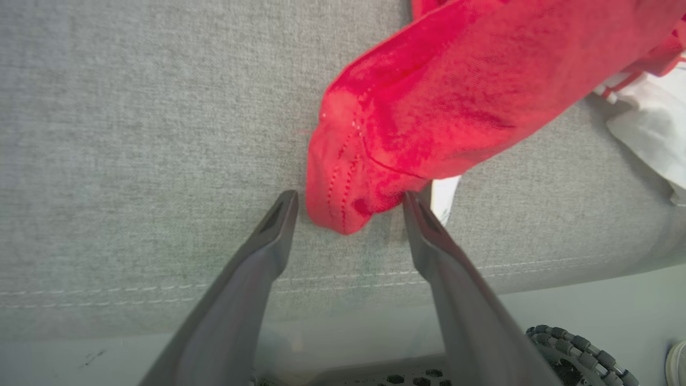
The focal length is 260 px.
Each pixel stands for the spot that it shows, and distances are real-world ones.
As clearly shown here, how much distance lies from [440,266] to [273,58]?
0.321 ft

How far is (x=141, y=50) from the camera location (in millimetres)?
93

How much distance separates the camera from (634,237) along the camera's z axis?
0.162 m

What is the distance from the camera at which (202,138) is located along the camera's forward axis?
98mm

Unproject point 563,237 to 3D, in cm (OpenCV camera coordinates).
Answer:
(12.6, 3.0, 14.6)

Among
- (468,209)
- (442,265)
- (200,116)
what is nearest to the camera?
(442,265)

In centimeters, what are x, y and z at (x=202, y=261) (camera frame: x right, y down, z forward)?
(-5.4, 3.0, 10.1)

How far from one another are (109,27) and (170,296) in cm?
10.2

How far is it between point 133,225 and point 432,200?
117mm

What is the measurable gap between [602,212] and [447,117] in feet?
0.453

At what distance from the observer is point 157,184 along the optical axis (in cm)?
9.5

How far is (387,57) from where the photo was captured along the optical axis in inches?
3.63

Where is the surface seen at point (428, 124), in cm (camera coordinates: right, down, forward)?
(3.2, -2.3, 9.8)

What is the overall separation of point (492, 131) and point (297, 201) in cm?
7.9

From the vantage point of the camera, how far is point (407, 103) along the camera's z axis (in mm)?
95

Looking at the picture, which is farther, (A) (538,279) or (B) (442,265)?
(A) (538,279)

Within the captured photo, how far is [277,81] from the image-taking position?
0.105 metres

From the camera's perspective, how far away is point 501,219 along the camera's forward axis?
0.133 meters

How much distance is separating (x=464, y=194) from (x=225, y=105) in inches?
4.43

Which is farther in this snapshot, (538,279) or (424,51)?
(538,279)

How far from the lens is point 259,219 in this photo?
0.105 metres

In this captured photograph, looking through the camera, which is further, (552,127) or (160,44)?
(552,127)

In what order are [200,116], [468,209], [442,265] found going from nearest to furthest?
[442,265] < [200,116] < [468,209]
